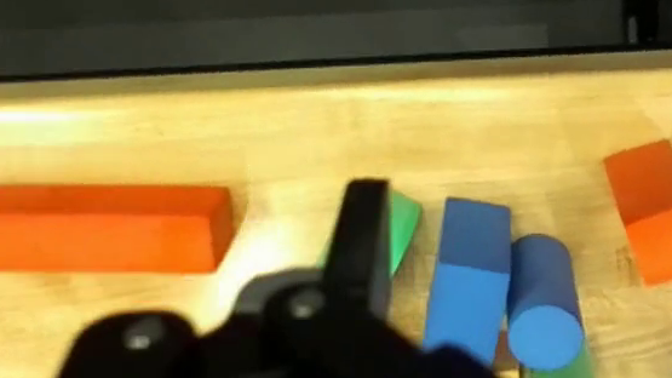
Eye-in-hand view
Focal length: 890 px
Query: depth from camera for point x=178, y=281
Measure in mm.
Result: 551 mm
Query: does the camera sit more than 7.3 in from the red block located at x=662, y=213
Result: Yep
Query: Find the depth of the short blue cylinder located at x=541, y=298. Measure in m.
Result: 0.436 m
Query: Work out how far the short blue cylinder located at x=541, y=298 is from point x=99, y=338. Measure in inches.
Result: 13.9 in
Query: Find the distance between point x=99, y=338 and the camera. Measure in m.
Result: 0.111 m
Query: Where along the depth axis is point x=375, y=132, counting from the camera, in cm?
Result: 48.9 cm
